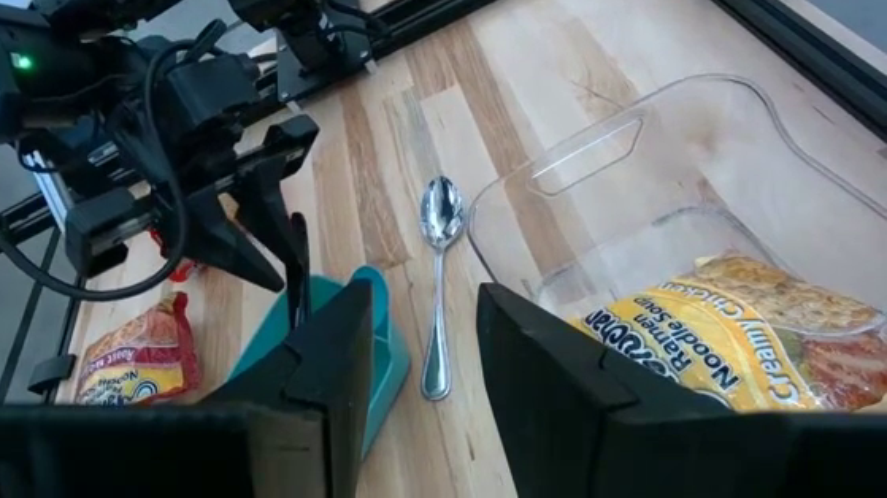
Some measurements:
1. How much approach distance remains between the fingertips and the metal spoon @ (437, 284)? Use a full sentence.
The forward offset of the metal spoon @ (437, 284) from the gripper's fingertips along the gripper's pointing direction is 10.4 inches.
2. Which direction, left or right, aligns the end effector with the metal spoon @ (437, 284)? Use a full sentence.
For alignment with the metal spoon @ (437, 284), the direction of travel is right.
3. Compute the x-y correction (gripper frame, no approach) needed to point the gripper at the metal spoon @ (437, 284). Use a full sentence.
The alignment correction needed for the metal spoon @ (437, 284) in the tool frame is 1.4 inches right and 5.5 inches down.
